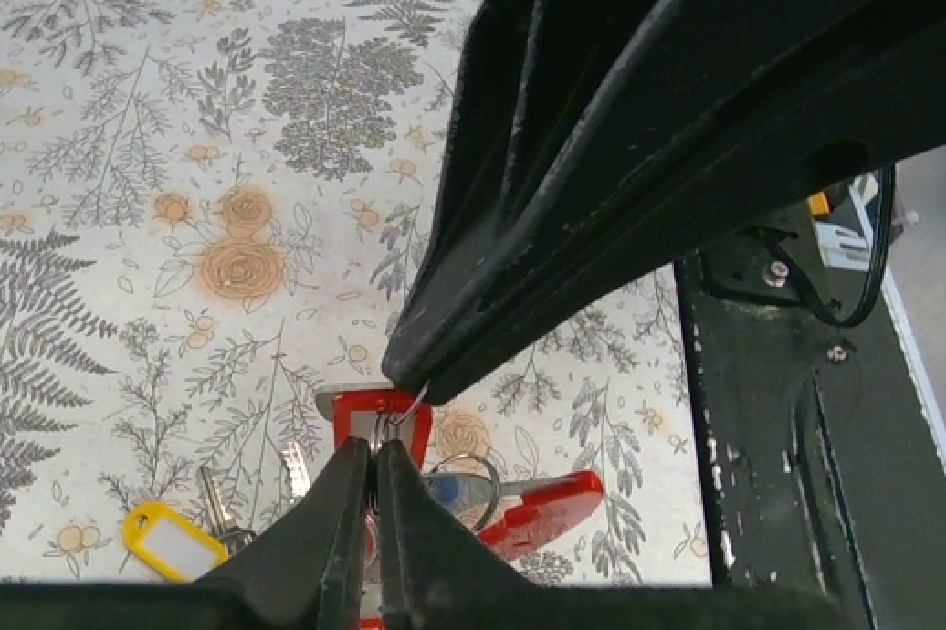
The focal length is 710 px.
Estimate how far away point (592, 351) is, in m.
0.362
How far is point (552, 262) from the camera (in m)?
0.115
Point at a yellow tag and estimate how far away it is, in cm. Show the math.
Pixel: (159, 535)
Endpoints: (155, 569), (188, 521)
Apparent span = sqrt((188 - 155)^2 + (569 - 521)^2) = 58 px
Physical span ≈ 2.2 cm
Depth = focal length * physical span / apparent span = 710 * 2.2 / 58 = 26.9 cm
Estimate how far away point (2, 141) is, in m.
0.393
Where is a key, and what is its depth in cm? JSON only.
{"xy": [229, 535], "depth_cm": 29.0}
